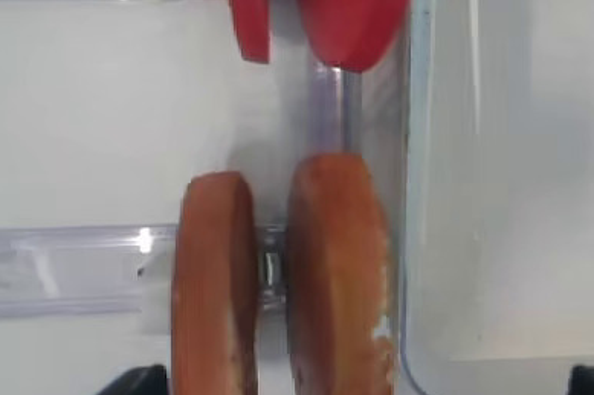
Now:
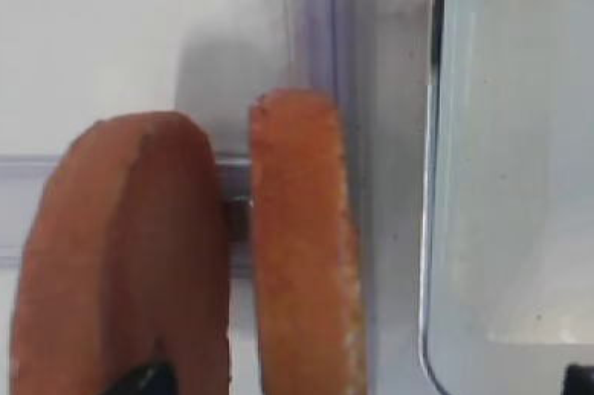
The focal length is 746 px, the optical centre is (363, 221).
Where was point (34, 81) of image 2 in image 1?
[121, 168]
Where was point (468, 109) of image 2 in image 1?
[423, 181]
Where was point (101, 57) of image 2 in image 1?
[172, 150]
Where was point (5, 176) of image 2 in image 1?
[89, 240]
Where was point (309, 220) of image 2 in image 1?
[354, 204]
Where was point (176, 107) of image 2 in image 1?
hidden
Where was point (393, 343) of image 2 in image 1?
hidden
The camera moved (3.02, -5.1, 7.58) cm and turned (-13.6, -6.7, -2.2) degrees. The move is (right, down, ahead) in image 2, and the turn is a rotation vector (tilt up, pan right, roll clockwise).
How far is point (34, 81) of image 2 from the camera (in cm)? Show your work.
In image 1: (121, 168)
Lens distortion: small
With the camera's turn undone = (121, 168) rotated by (13.6, 6.7, 2.2) degrees = (211, -20)
Shift in x = 211 - 34 = 177 px
Pixels from centre = 211 - 363 = -152 px
Depth = (focal length * move right - pixels from centre * move ahead) / shift = (746 * 3.02 - (-152) * 7.58) / 177 = (2252.92 - (-1152.16)) / 177 = 3405.08 / 177 = 19.2 cm
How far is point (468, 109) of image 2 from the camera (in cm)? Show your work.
In image 1: (423, 181)
Lens distortion: small
With the camera's turn undone = (423, 181) rotated by (13.6, 6.7, 2.2) degrees = (522, -1)
Shift in y = -1 - 109 = -110 px
Pixels from centre = -1 - 221 = -222 px
Depth = (focal length * move down - pixels from centre * move ahead) / shift = (746 * (-5.1) - (-222) * 7.58) / (-110) = (-3804.6 - (-1682.76)) / (-110) = -2121.84 / (-110) = 19.3 cm
